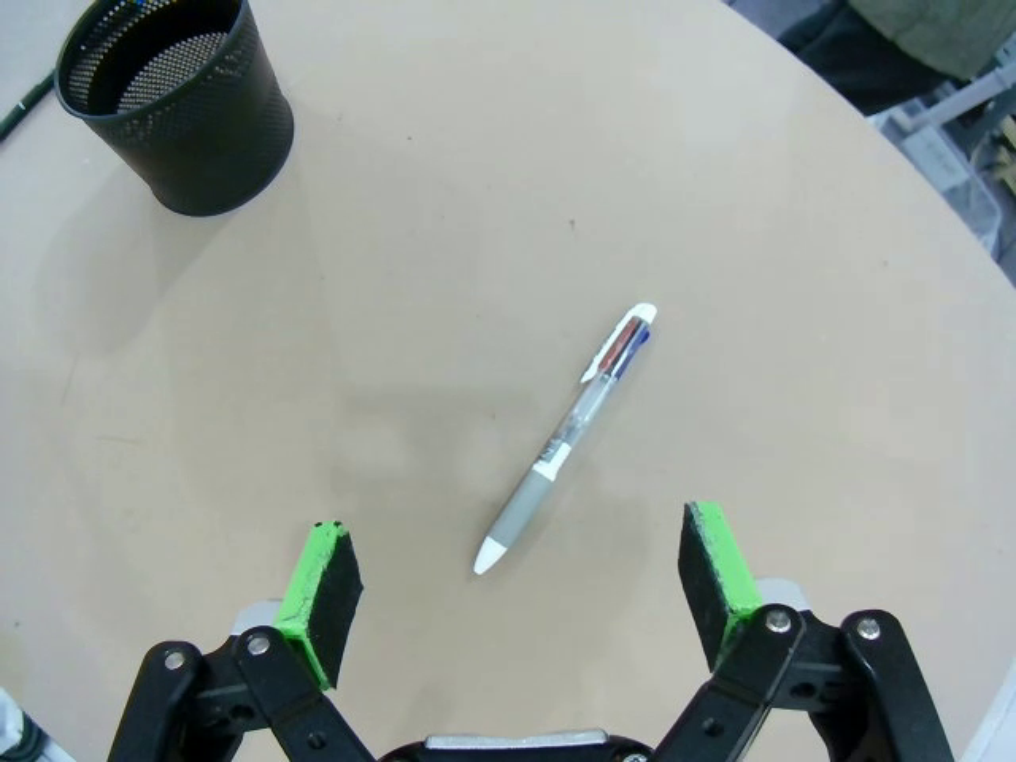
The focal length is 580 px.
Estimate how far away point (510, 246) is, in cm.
25.6
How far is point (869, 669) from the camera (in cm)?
7.2
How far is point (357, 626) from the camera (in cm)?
23.2
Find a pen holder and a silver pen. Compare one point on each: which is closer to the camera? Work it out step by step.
Pen holder: pixel (184, 134), depth ≈ 17.8 cm
Silver pen: pixel (629, 334), depth ≈ 25.3 cm
Depths: 17.8 < 25.3
Closer to the camera: pen holder
